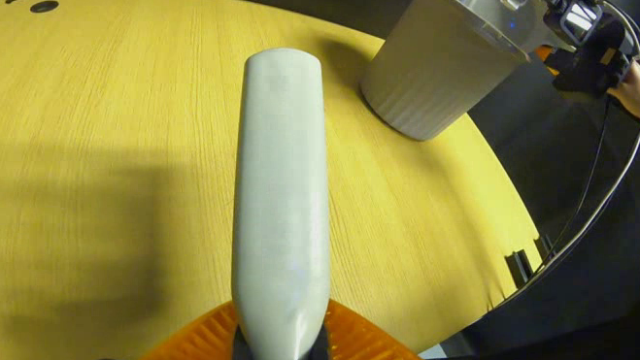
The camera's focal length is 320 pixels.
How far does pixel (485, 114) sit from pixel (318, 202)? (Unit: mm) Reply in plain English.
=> Measured in 3D, the distance from pixel (318, 202) to pixel (485, 114) is 829 mm.
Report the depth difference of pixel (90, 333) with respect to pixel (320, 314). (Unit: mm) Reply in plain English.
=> Measured from the camera, pixel (90, 333) sits behind pixel (320, 314) by 58 mm.
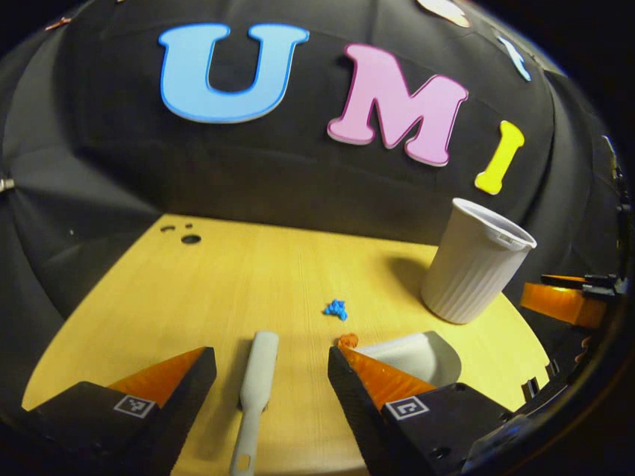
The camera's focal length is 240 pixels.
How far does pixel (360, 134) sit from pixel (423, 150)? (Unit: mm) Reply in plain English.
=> Measured in 3D, the distance from pixel (423, 150) to pixel (360, 134) is 169 mm.
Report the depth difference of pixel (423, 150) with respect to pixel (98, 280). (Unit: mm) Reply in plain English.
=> Measured from the camera, pixel (423, 150) sits behind pixel (98, 280) by 192 mm.
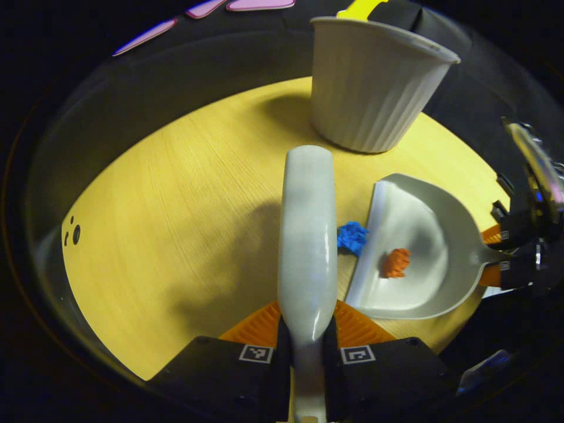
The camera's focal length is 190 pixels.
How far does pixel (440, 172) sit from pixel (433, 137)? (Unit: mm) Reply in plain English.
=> Measured in 3D, the distance from pixel (433, 137) to pixel (440, 172) is 139 mm.
